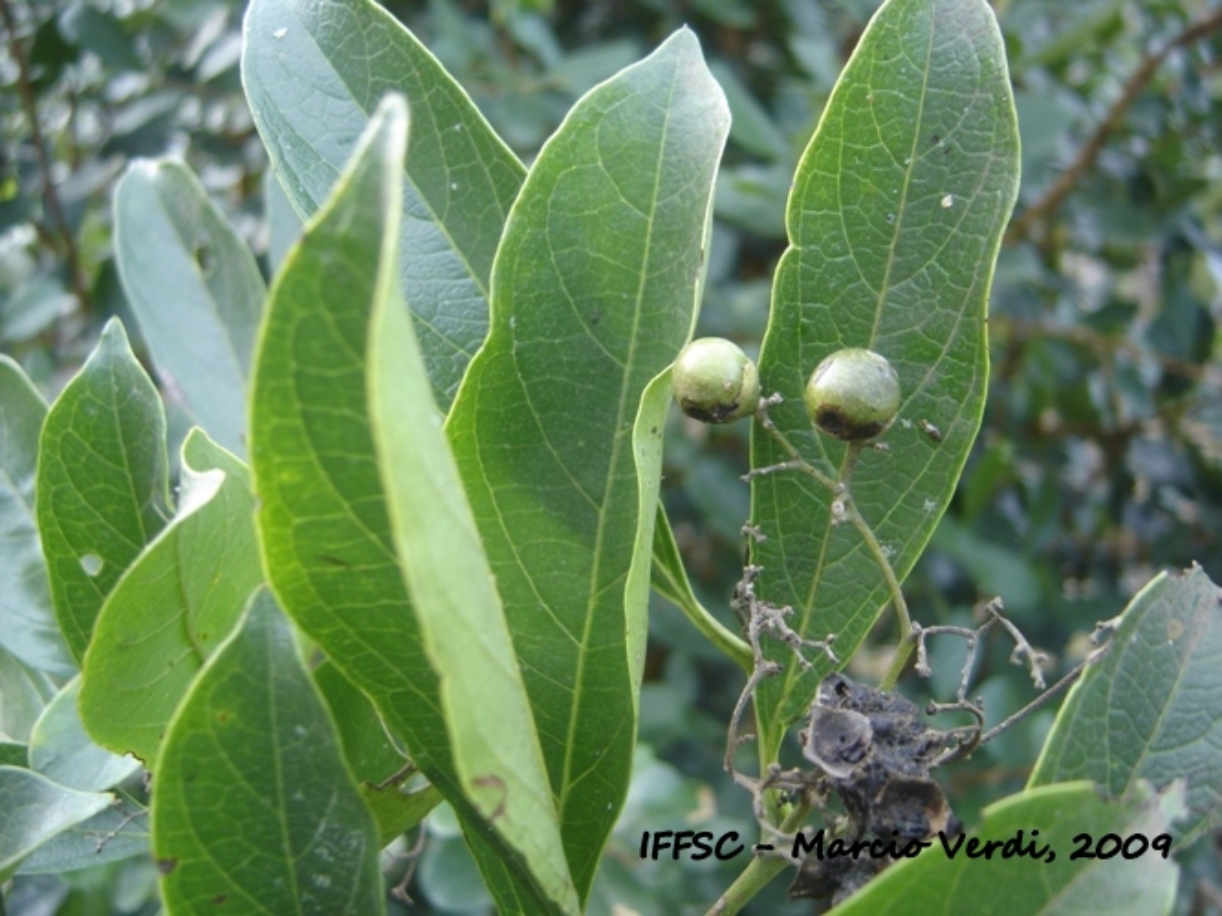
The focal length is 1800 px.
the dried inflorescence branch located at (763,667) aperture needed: 0.9 cm
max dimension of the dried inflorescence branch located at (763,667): 3.0 cm
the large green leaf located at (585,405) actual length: 8.5 cm
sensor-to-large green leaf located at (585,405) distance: 19.0 cm
